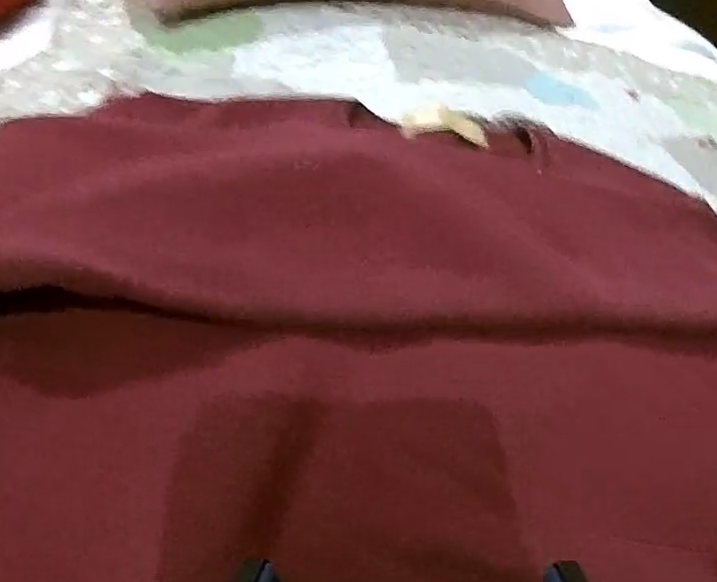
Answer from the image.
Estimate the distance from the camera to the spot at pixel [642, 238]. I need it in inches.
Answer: Roughly 10.6 in
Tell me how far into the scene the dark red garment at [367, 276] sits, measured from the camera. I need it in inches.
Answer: Roughly 8.3 in
